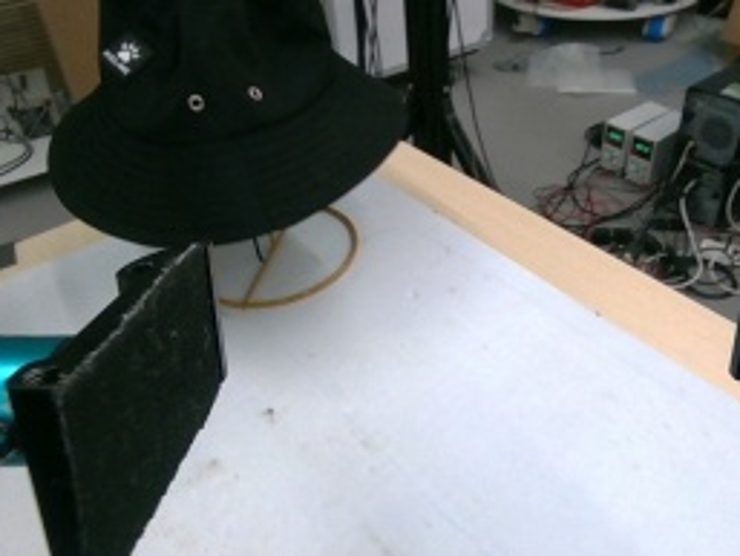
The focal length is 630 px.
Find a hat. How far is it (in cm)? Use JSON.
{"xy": [231, 125], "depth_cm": 38.7}
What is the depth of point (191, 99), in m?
0.374
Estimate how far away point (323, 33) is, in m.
0.450
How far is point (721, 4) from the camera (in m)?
2.910
